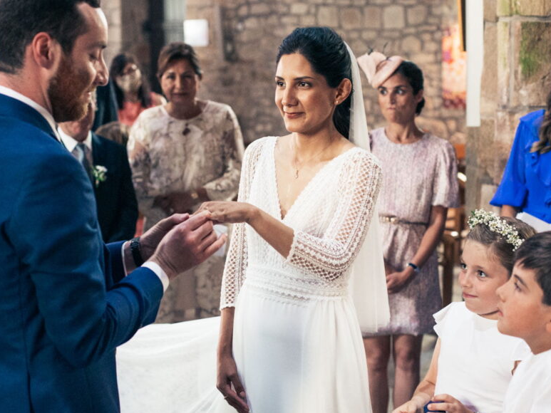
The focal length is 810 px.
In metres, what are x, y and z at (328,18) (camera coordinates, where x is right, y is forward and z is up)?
(0.74, 11.27, 2.61)

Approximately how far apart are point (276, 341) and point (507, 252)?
0.72 meters

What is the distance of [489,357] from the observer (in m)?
2.30

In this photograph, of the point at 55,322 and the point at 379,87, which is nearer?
the point at 55,322

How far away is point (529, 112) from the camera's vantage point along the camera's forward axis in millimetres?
3569

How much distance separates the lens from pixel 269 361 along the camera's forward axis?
234cm

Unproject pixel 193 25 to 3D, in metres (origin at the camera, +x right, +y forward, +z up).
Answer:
(-1.25, 12.42, 2.77)

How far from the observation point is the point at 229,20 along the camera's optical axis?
12176 mm

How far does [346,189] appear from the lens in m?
2.26

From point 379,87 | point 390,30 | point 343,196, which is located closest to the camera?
point 343,196

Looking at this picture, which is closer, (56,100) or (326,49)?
(56,100)

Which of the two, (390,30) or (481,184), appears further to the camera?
(390,30)

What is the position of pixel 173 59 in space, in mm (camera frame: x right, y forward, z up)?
(-519, 4133, 749)

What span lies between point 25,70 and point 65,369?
604mm

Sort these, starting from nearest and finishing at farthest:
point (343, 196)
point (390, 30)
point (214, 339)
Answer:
point (343, 196) < point (214, 339) < point (390, 30)

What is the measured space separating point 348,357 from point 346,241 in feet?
1.12

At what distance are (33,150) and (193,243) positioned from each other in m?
0.45

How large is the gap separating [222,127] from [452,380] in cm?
225

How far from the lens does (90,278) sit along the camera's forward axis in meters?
1.55

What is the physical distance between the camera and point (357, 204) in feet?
7.38

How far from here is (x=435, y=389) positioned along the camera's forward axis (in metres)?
2.36

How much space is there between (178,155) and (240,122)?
26.5ft

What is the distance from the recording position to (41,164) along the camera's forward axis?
1.51m
